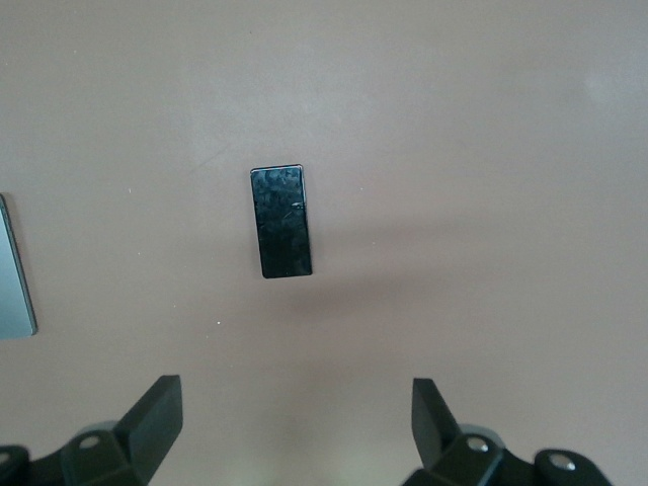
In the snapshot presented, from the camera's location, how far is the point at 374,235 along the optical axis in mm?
566

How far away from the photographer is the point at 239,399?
0.609 meters

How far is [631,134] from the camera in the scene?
21.53 inches

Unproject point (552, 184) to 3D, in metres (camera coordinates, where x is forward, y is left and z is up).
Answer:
(0.558, -0.324, 0.086)

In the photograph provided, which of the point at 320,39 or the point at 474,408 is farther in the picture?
the point at 474,408

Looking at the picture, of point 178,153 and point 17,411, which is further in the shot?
point 17,411

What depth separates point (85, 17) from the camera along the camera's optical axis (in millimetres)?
505

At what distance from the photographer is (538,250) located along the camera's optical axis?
0.575m

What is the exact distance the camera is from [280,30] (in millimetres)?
513

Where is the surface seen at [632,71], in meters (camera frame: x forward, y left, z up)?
(0.532, -0.418, 0.237)

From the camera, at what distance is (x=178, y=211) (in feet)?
1.816

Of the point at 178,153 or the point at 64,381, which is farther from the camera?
the point at 64,381

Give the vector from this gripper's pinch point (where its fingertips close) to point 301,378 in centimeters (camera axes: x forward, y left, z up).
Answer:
(44.0, 2.8, -14.7)

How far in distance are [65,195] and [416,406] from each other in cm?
58.1

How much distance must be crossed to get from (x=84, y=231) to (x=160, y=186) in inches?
5.09

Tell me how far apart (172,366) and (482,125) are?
1.886 feet

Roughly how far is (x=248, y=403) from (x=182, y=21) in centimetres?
55.4

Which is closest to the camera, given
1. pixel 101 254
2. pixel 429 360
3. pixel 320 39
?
pixel 320 39

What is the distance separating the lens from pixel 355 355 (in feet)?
1.966

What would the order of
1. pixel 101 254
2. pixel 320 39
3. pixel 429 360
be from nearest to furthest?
pixel 320 39 → pixel 101 254 → pixel 429 360

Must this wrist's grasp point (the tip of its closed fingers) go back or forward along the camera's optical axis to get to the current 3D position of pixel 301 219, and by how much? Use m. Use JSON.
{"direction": "forward", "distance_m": 0.389}

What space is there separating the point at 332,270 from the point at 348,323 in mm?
85

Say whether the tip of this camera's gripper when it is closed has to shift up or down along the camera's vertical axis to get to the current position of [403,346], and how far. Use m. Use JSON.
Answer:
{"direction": "down", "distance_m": 0.097}

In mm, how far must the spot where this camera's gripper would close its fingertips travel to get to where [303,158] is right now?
421

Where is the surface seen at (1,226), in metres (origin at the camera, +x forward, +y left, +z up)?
(0.545, 0.456, 0.026)

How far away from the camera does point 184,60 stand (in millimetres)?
517

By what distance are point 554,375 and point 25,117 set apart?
0.859 metres
